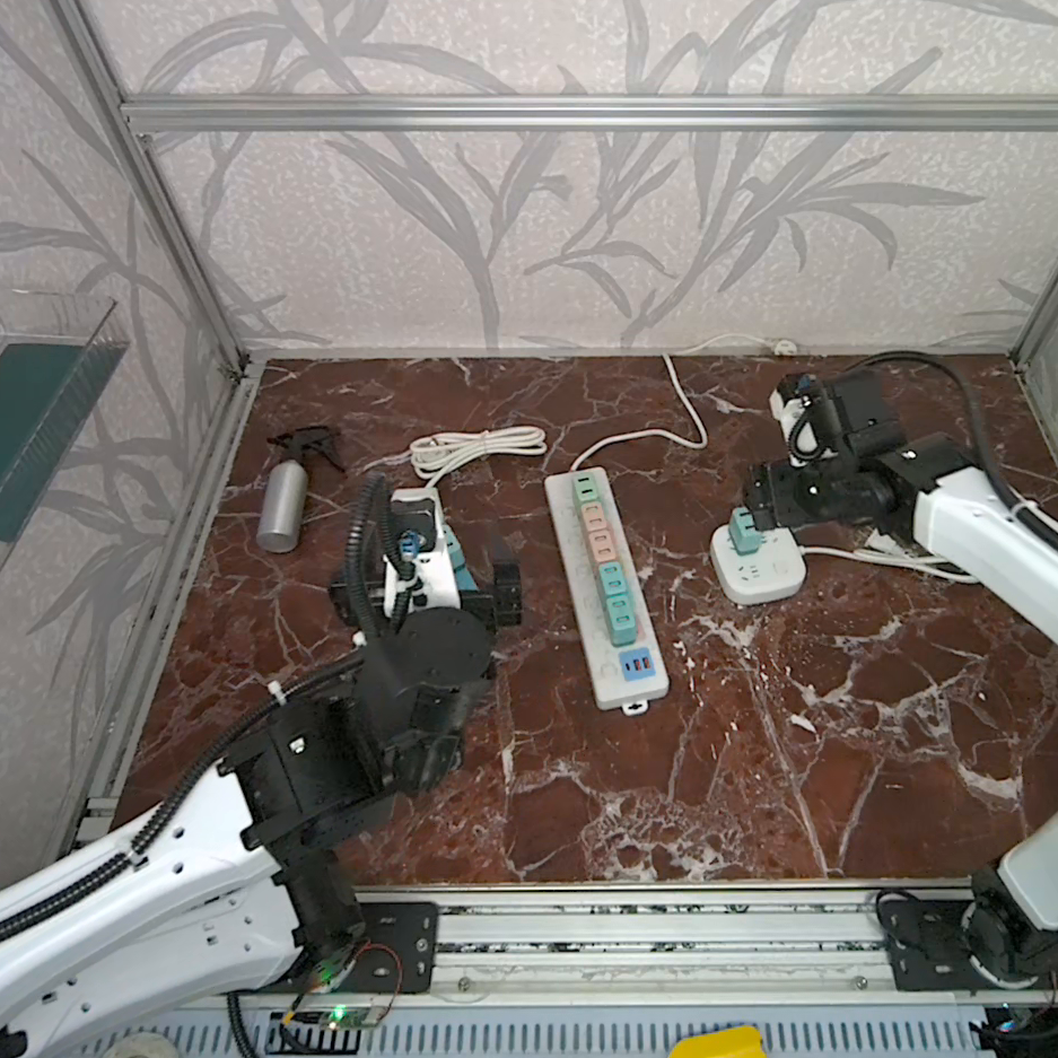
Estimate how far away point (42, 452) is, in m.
0.68
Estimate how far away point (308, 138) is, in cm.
102.0
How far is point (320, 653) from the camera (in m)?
0.95
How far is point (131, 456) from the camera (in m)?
1.03
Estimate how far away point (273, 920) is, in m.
0.63
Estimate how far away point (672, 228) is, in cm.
113.2
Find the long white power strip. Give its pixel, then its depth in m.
(626, 679), 0.897 m
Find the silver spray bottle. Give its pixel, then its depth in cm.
(280, 519), 102.4 cm
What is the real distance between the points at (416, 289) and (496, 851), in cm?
74.7
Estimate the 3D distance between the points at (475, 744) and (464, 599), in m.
0.35
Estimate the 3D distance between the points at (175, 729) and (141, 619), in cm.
19.8
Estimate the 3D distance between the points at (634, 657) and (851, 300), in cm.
64.3
